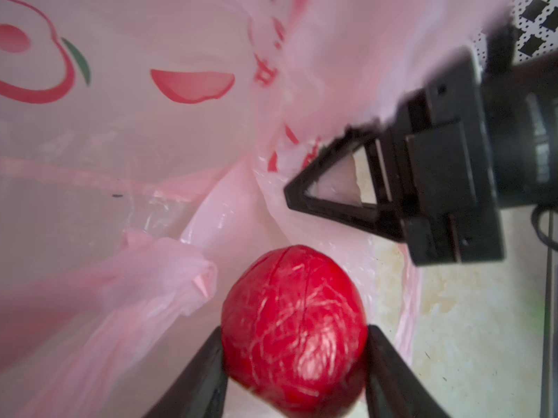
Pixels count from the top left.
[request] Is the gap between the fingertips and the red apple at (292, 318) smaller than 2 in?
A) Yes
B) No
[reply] A) Yes
